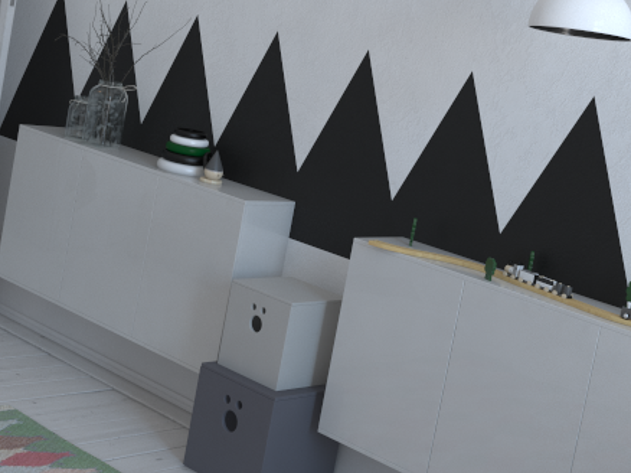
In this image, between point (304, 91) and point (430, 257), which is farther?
point (304, 91)

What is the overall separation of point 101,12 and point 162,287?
92cm

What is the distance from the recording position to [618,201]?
2.62 m

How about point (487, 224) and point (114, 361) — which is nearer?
point (487, 224)

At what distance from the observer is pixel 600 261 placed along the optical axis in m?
2.65

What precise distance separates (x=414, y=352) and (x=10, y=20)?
1.75m

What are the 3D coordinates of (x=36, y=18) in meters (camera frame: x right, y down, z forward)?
(-0.87, -0.68, 3.98)

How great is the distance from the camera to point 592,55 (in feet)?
8.72

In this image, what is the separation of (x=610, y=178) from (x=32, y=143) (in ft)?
5.85

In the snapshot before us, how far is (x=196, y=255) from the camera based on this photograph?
322 cm

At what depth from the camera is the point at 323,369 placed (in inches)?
119

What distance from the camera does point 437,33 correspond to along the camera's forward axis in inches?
115

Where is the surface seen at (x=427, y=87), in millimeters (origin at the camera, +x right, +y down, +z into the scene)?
(260, -347, 2950)

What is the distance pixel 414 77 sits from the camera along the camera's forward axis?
298cm

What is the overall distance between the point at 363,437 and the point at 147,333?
755 mm

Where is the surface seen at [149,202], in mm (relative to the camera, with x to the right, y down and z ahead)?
(-434, -90, 3346)

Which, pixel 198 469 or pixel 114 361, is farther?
pixel 114 361

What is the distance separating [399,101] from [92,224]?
0.99 metres

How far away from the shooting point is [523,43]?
2.77 m

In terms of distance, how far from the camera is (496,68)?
2820 millimetres

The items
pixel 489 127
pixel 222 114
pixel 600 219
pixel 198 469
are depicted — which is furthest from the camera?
pixel 222 114

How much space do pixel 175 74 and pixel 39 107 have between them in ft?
2.08

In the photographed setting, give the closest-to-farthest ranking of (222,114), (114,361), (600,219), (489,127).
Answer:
(600,219) → (489,127) → (222,114) → (114,361)
